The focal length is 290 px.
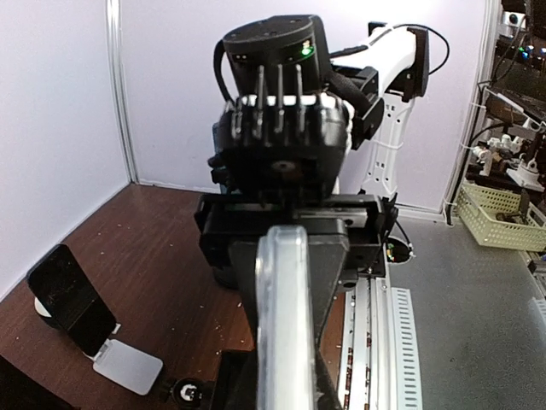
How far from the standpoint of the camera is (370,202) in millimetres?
146

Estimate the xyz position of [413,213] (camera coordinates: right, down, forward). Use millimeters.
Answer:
(372, -2, 746)

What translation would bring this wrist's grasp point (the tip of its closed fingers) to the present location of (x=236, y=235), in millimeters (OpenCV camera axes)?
(-22, -43, 43)

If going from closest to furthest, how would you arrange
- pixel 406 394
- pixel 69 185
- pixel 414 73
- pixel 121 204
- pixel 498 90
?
pixel 406 394
pixel 414 73
pixel 498 90
pixel 69 185
pixel 121 204

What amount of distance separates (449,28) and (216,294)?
786 millimetres

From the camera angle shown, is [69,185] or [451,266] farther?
[69,185]

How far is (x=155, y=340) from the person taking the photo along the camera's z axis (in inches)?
16.08

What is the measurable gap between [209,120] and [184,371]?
2.138 feet

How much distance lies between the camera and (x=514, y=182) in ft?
3.15

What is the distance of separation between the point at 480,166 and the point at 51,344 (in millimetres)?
1469

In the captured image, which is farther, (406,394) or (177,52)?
(177,52)

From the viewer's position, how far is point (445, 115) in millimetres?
619

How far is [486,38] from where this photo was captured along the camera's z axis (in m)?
0.47

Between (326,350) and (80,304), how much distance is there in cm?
35.8

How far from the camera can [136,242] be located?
0.62 m

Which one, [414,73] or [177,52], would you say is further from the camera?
[177,52]

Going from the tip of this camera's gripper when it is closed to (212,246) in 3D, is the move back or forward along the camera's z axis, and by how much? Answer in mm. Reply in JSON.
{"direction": "forward", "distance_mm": 45}

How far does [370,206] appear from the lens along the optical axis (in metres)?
0.15

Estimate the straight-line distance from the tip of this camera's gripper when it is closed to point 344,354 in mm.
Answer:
366

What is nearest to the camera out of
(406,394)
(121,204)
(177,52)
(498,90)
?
(406,394)

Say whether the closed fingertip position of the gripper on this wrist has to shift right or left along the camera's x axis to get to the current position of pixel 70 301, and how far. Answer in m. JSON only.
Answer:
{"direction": "left", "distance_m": 0.255}

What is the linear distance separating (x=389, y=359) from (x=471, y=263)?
0.35m

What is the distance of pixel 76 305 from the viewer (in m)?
0.28

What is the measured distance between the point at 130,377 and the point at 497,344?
620 mm

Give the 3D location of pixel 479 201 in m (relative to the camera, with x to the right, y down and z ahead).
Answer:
(0.620, -0.039, 0.746)

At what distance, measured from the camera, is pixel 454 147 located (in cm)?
65.3

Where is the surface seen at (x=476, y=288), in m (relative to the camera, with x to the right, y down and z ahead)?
(0.420, 0.159, 0.503)
